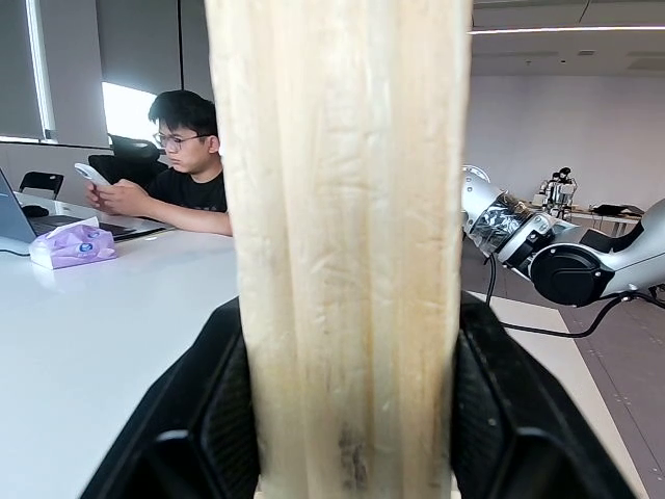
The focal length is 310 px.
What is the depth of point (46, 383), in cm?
31.9
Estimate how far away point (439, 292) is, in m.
0.060
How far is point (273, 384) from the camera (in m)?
0.065
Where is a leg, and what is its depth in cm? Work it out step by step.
Location: (343, 251)
Endpoints: (236, 249), (460, 249)
Size in pixels = 460 - 236 = 224 px
Actual size ≈ 4.3 cm
Depth = focal length · actual size / size in pixels = 310 · 4.3 / 224 = 6.0 cm
